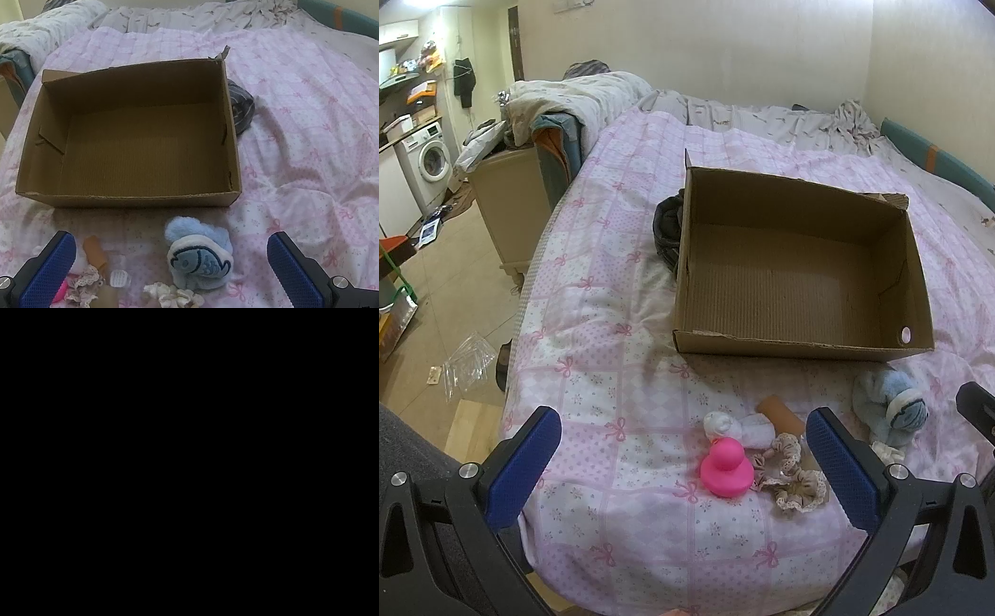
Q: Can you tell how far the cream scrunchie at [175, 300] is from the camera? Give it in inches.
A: Approximately 7.5 inches
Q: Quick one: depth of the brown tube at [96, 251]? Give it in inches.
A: Approximately 9.9 inches
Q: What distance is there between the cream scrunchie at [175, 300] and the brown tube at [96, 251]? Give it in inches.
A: Approximately 4.8 inches
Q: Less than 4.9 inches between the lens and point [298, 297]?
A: Yes
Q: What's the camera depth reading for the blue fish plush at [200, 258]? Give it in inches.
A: Approximately 7.7 inches
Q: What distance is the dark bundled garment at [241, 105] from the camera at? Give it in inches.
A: Approximately 15.8 inches
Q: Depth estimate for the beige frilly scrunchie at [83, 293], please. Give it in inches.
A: Approximately 8.0 inches
